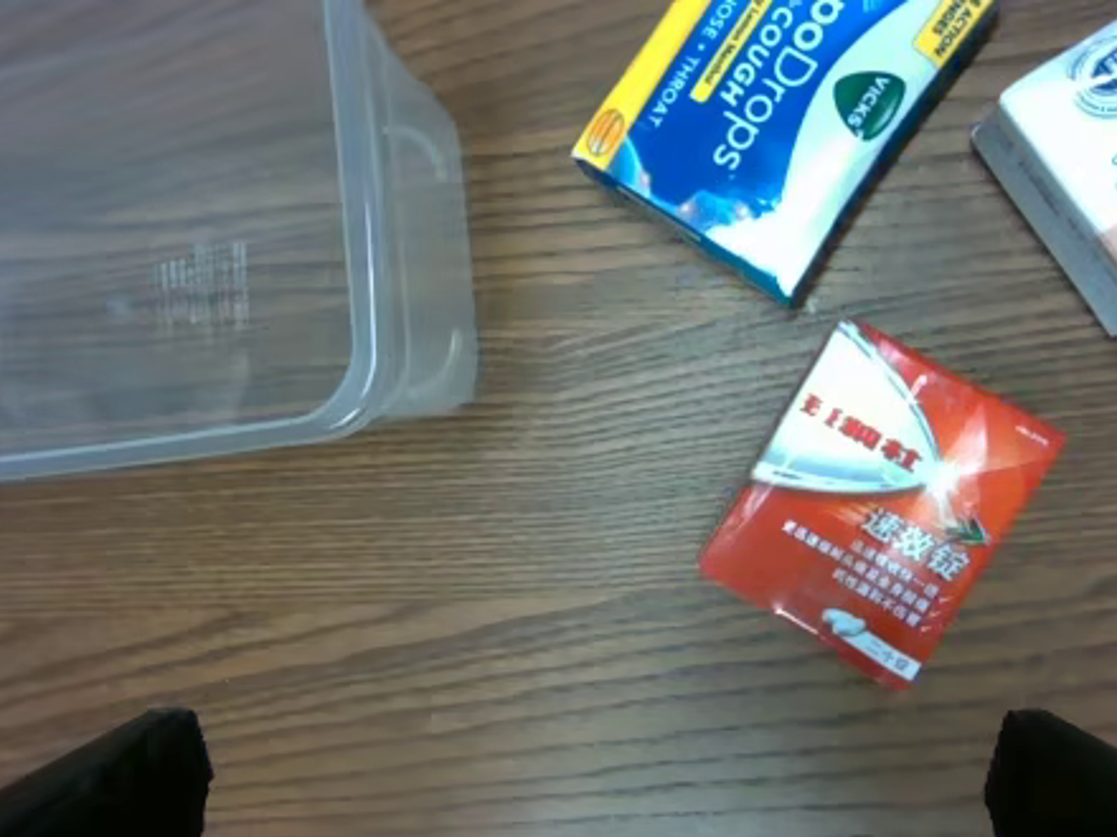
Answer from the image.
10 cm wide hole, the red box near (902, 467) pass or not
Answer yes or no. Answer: Yes
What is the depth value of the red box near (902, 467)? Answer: 23 cm or so.
